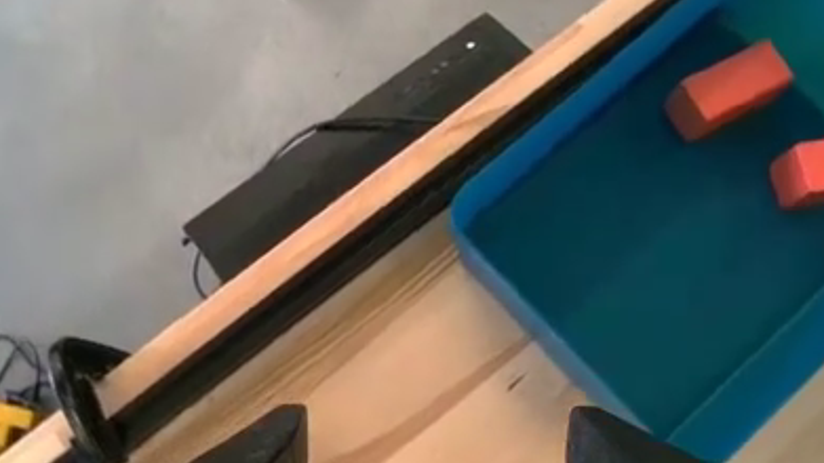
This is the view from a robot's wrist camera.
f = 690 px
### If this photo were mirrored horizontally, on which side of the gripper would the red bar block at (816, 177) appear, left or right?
Left

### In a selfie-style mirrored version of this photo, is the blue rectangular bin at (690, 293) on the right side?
No

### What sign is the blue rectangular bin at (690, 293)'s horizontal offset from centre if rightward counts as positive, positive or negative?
Positive

